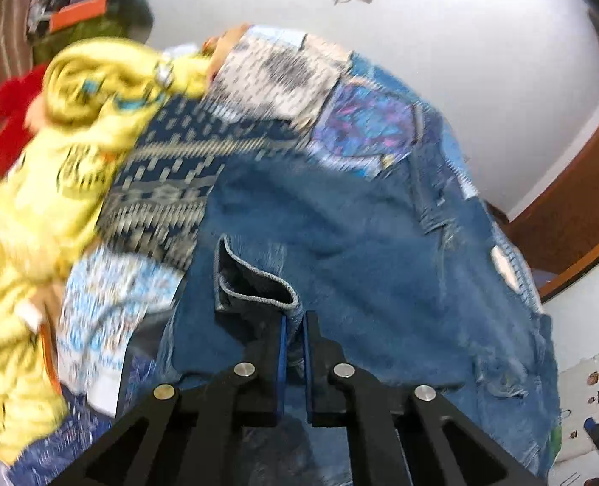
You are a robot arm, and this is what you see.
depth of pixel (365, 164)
Close to 359 mm.
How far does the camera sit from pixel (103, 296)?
Roughly 182 mm from the viewpoint.
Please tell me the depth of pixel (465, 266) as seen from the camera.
Somewhere near 280 mm.
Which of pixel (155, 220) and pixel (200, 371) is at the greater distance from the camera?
Pixel (155, 220), by depth.
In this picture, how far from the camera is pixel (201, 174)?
About 258 mm from the camera.
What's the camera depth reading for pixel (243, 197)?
The depth is 230 mm.
